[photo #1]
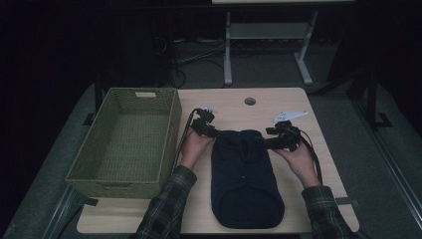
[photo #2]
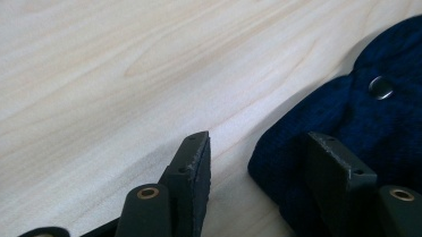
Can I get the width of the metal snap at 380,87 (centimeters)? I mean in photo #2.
About 1.2 cm

